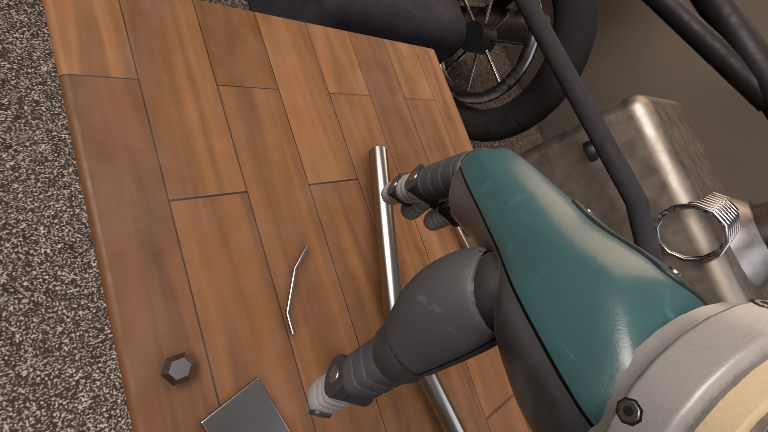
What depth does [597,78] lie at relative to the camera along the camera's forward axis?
229.9cm

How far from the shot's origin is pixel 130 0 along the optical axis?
0.409m

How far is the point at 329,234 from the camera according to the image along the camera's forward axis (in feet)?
1.509

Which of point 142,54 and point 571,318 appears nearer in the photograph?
point 571,318

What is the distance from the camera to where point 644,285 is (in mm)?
70

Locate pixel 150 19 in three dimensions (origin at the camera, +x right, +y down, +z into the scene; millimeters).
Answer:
(-270, -227, 415)

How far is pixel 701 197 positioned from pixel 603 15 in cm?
161.3

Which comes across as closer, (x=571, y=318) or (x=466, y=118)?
(x=571, y=318)

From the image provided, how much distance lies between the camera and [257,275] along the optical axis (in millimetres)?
391

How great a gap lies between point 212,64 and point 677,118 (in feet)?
5.304

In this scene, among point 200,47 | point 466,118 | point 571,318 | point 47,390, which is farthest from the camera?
point 466,118

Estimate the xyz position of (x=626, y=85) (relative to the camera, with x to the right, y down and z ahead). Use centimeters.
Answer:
(147.9, -79.6, 218.8)

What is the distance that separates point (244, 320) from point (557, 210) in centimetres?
35.0

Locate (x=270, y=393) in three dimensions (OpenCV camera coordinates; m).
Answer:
(-0.114, 0.179, 0.361)

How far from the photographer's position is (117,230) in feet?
1.087

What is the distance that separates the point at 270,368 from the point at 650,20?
267.6 cm

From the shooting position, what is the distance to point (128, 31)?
39.6 centimetres

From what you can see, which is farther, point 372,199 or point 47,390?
point 47,390

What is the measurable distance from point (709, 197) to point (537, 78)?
0.712 meters

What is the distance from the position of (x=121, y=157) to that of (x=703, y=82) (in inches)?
102.72

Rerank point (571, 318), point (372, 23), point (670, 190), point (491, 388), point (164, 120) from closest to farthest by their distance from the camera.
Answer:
point (571, 318)
point (164, 120)
point (491, 388)
point (372, 23)
point (670, 190)

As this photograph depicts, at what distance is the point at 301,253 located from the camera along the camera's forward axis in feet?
1.392

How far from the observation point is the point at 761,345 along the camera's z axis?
0.171 feet
